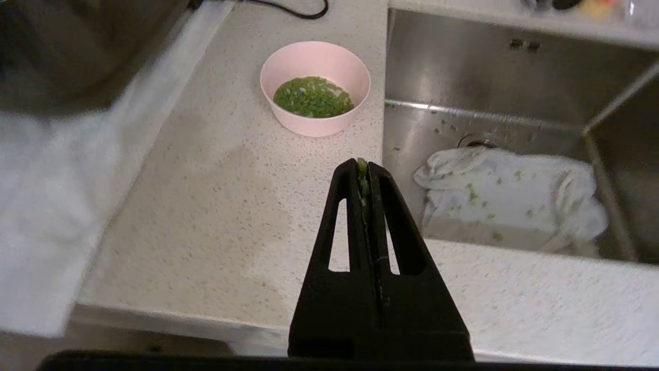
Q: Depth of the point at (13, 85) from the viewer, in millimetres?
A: ~262 mm
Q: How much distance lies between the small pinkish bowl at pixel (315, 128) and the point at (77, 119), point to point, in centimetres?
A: ~24.5 cm
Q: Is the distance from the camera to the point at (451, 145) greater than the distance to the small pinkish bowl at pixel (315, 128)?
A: yep
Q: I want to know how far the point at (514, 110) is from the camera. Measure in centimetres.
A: ~63.2 cm
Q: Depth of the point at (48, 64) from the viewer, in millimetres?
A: ~260 mm
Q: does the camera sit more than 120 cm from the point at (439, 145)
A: nope
